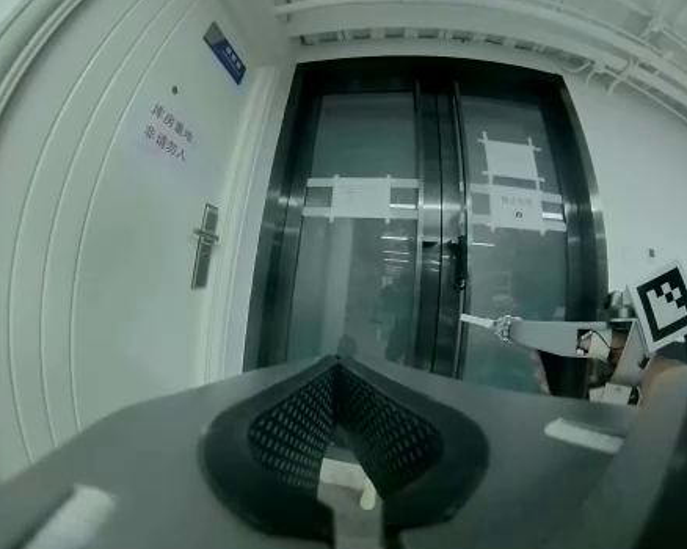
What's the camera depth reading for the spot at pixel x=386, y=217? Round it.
121 centimetres.

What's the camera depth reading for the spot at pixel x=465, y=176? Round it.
105 centimetres.

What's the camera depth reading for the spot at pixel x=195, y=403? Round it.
7 centimetres.

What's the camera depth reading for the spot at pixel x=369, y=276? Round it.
121 centimetres.

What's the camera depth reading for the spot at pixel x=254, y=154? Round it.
97 centimetres.

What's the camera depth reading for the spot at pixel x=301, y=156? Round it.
129 centimetres.

